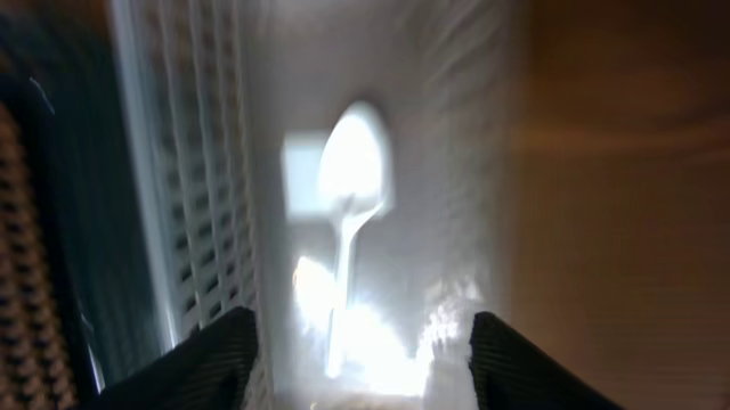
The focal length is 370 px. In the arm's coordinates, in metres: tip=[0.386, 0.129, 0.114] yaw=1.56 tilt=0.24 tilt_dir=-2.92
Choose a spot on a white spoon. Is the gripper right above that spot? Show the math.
White spoon: at (356, 186)
Going straight down, the gripper lands at: (375, 220)
Offset right in the image ≈ -0.010 m
Offset up in the image ≈ 0.021 m
Image right, in the arm's axes = (cos(yaw), sin(yaw)) = (cos(1.56), sin(1.56)) = (0.011, 1.000)
Image up, in the arm's axes = (-sin(yaw), cos(yaw)) = (-1.000, 0.011)
Move = offset right * image right + offset up * image up = -0.010 * (0.011, 1.000) + 0.021 * (-1.000, 0.011) = (-0.021, -0.010) m
Target = tip + move = (0.386, 0.129) + (-0.021, -0.010) = (0.365, 0.119) m
Length of the move = sqrt((-0.021)^2 + (-0.010)^2) = 0.023 m
Lined up (within 0.02 m)? 0.023 >= 0.02, so no
